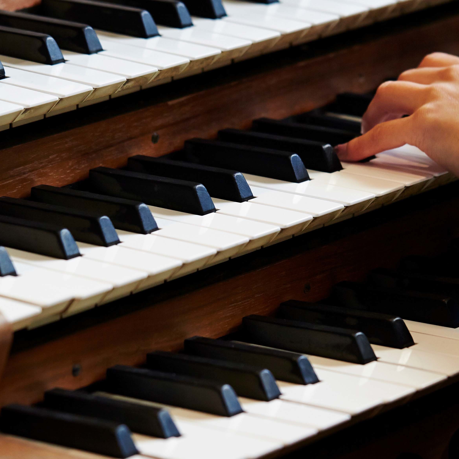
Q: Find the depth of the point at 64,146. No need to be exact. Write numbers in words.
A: one thousand thirty-three millimetres
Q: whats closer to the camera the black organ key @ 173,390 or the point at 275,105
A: the black organ key @ 173,390
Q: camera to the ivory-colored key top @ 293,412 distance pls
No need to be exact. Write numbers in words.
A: nine hundred two millimetres
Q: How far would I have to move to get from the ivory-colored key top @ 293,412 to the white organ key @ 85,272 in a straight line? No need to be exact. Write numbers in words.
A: one hundred forty millimetres
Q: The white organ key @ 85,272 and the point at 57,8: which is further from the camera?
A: the point at 57,8
